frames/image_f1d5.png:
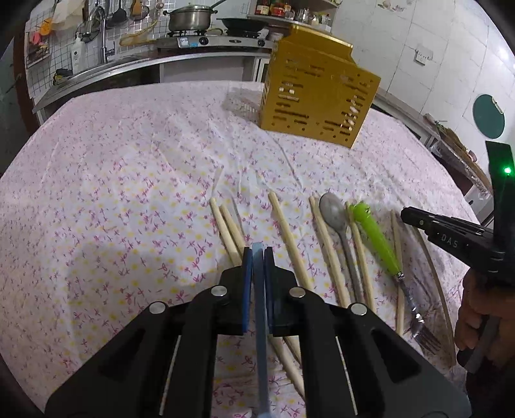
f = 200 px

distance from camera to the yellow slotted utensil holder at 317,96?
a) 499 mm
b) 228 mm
b)

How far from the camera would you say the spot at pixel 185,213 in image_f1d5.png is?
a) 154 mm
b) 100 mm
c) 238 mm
a)

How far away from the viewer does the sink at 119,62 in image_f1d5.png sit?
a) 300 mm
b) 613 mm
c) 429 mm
b)

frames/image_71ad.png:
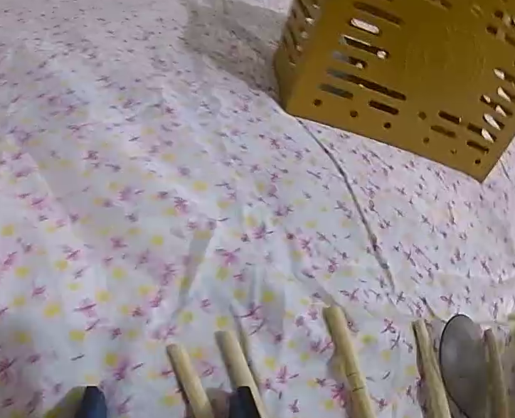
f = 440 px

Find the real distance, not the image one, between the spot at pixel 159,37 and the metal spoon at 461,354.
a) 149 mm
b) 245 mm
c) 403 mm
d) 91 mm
b)

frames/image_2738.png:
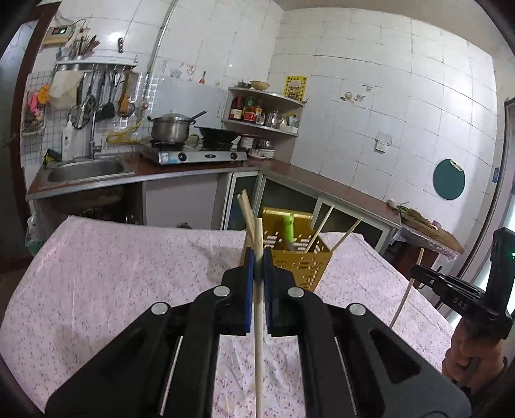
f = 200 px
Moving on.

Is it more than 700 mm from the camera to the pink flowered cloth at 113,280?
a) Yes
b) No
b)

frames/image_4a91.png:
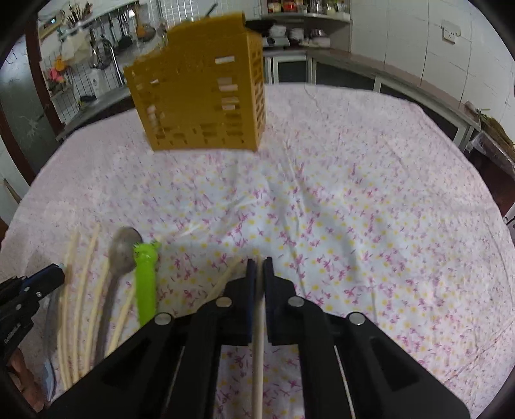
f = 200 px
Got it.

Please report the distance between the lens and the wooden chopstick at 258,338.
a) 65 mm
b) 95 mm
b)

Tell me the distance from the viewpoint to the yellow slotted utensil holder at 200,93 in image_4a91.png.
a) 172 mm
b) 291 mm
a)

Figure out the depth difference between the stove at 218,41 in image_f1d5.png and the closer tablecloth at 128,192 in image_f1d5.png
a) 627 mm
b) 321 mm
a)

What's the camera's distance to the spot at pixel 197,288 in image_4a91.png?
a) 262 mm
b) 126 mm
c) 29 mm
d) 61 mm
b)

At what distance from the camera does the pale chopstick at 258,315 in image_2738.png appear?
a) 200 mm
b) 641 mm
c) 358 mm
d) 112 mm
d)

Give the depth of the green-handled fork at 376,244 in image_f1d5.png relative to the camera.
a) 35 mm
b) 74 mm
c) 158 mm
c)

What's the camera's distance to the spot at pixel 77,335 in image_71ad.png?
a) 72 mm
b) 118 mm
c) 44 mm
b)

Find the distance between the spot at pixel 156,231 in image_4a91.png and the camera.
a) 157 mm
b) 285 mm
a)

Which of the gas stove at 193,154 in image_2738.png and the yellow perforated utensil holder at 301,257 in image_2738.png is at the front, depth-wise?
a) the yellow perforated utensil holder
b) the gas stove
a)

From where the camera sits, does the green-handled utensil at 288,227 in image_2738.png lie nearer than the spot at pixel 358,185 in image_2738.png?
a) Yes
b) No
a)

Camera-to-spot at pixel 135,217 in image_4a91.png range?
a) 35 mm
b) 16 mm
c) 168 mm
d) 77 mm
c)

